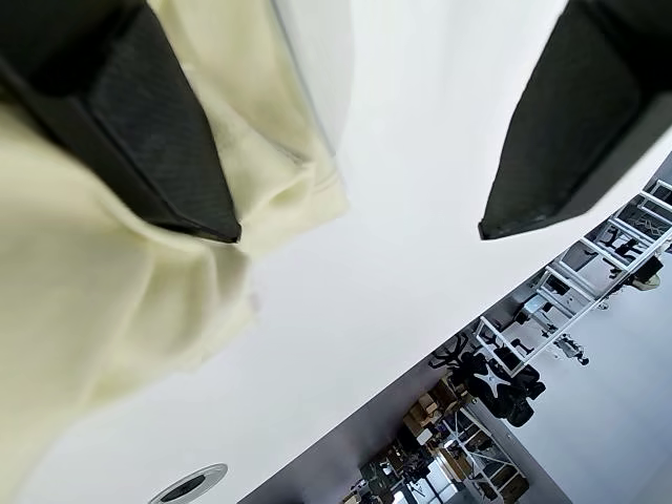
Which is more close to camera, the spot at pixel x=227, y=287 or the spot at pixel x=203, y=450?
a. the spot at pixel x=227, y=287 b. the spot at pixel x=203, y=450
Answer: a. the spot at pixel x=227, y=287
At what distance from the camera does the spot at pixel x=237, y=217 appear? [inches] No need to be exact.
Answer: 4 inches
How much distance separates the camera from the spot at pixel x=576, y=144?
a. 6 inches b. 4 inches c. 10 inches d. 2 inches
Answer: d. 2 inches
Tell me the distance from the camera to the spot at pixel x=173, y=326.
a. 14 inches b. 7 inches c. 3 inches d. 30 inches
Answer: c. 3 inches
